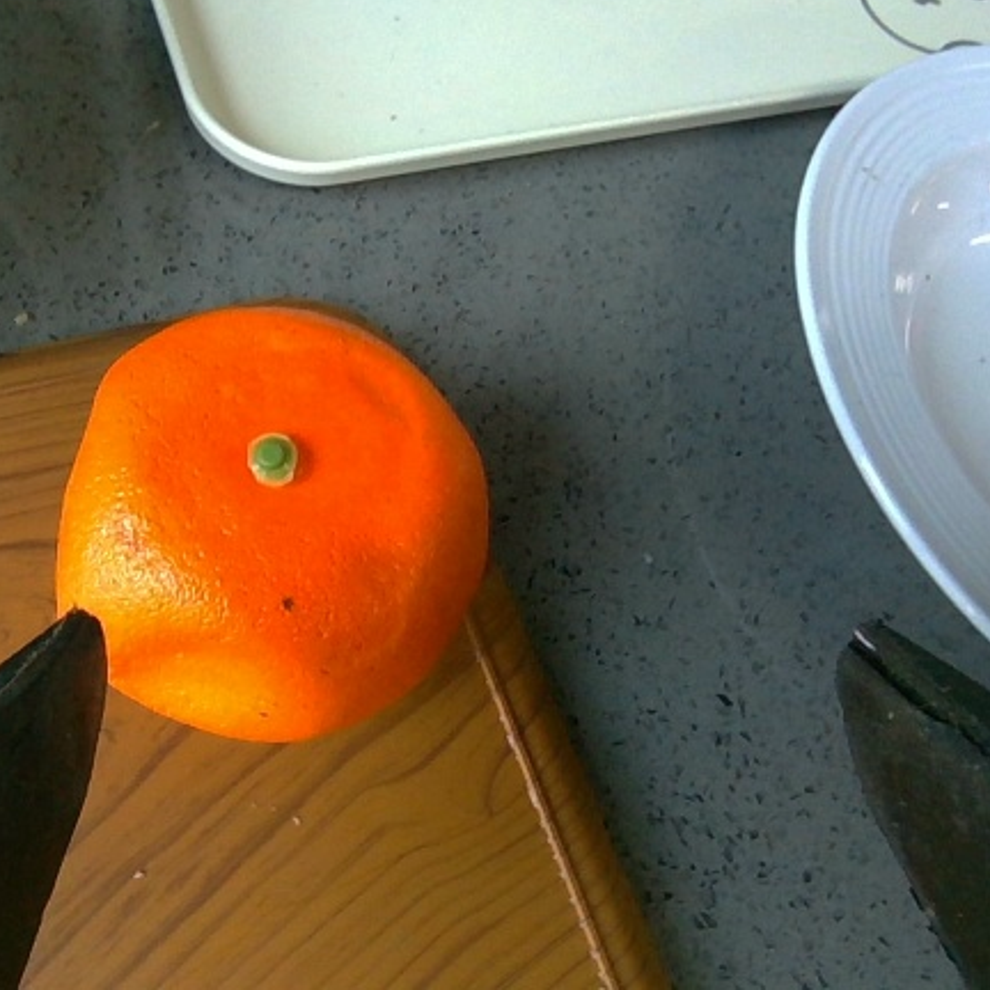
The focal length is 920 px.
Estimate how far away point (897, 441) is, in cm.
20.5
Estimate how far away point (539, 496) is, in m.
0.218
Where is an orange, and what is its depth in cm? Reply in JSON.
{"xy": [271, 519], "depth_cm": 13.3}
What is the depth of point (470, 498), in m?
0.146
